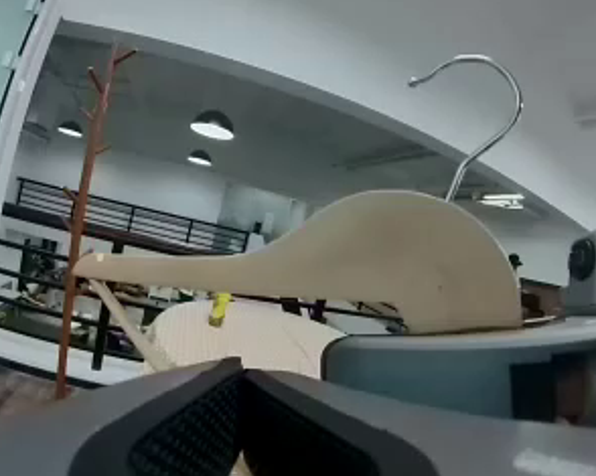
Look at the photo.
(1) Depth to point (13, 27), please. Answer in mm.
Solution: 969 mm
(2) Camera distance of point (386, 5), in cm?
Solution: 207.2 cm
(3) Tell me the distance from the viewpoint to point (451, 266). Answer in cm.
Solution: 11.8 cm
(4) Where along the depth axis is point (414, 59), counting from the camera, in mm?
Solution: 2229 mm
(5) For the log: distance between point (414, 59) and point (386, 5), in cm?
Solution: 49.7 cm
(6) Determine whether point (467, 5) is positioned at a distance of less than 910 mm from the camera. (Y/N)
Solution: N
